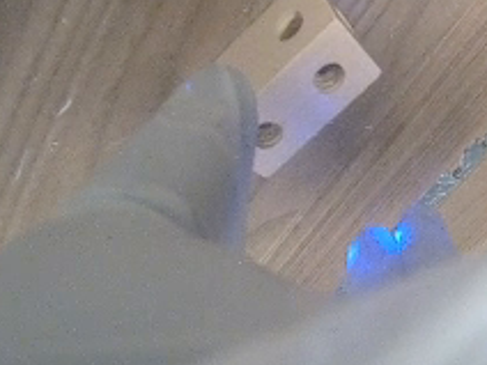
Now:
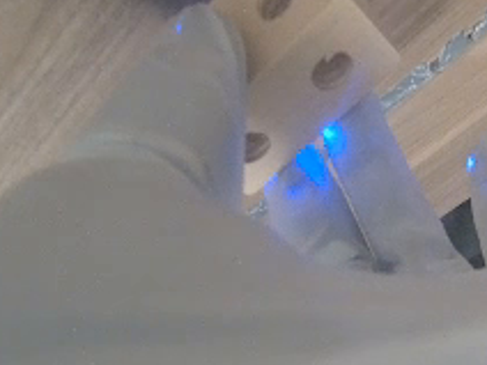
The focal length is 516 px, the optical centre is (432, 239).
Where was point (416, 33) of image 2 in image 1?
[434, 144]
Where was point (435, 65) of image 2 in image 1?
[458, 172]
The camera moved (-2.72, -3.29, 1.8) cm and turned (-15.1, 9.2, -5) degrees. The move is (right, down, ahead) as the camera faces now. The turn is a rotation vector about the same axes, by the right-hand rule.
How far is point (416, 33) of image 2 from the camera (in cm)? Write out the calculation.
Match in image 1: (434, 144)
Lens distortion: small, but non-square pixels can throw off triangulation
Depth ≈ 23.9 cm
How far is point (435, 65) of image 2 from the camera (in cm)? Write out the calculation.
Match in image 1: (458, 172)
Lens distortion: small, but non-square pixels can throw off triangulation
Depth ≈ 27.3 cm
